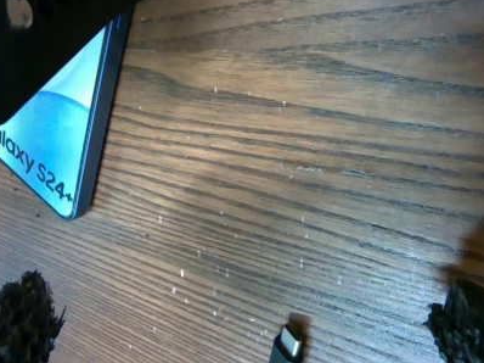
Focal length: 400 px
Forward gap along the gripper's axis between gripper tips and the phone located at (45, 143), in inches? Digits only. 3.2
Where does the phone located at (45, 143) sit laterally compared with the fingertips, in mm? left: 89
